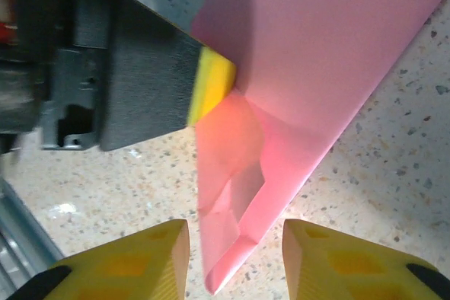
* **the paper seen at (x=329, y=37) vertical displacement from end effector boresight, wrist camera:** up 4.8 centimetres
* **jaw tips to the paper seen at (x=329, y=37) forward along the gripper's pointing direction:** 6.6 centimetres
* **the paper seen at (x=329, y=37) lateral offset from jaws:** right 4.2 centimetres
